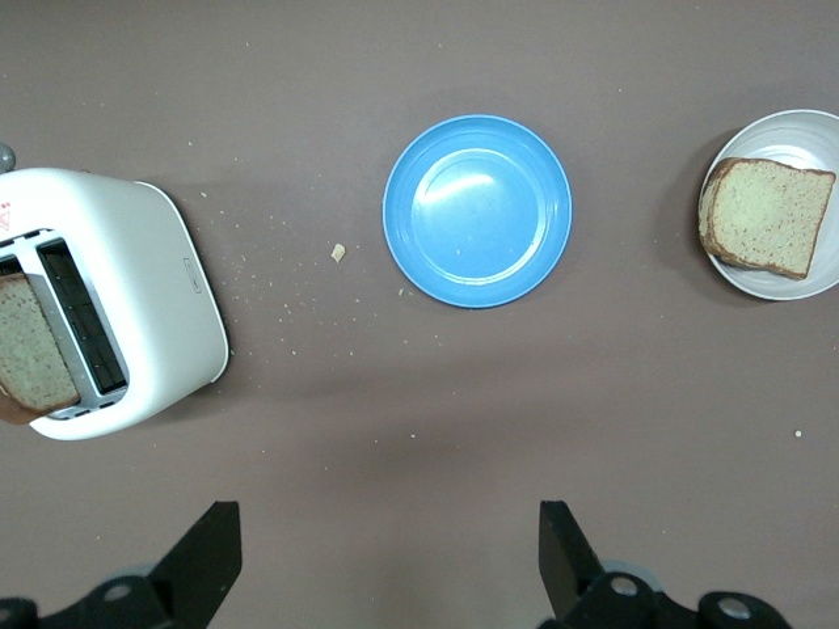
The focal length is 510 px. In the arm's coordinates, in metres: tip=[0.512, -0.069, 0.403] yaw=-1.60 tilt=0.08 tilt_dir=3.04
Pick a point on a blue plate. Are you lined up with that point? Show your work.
Blue plate: pixel (476, 212)
Where the gripper would land: (416, 314)
Offset right in the image ≈ 0.066 m
Offset up in the image ≈ 0.109 m
Image right, in the arm's axes = (cos(yaw), sin(yaw)) = (cos(-1.60), sin(-1.60)) = (-0.029, -1.000)
Image up, in the arm's axes = (-sin(yaw), cos(yaw)) = (1.000, -0.029)
Move = offset right · image right + offset up · image up = 0.066 · (-0.029, -1.000) + 0.109 · (1.000, -0.029) = (0.107, -0.069) m
New position = tip + move = (0.512, -0.069) + (0.107, -0.069) = (0.619, -0.138) m
Length of the move = √(0.107² + (-0.069)²) = 0.127 m
Lined up (within 0.02 m)? 0.127 ≥ 0.02, so no
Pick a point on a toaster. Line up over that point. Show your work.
Toaster: pixel (102, 248)
Where the gripper would land: (416, 314)
Offset right in the image ≈ -0.245 m
Offset up in the image ≈ 0.081 m
Image right, in the arm's axes = (cos(yaw), sin(yaw)) = (cos(-1.60), sin(-1.60)) = (-0.029, -1.000)
Image up, in the arm's axes = (-sin(yaw), cos(yaw)) = (1.000, -0.029)
Move = offset right · image right + offset up · image up = -0.245 · (-0.029, -1.000) + 0.081 · (1.000, -0.029) = (0.088, 0.243) m
New position = tip + move = (0.512, -0.069) + (0.088, 0.243) = (0.600, 0.174) m
Length of the move = √(0.088² + 0.243²) = 0.258 m
Already lined up (within 0.02 m)? 0.258 ≥ 0.02, so no
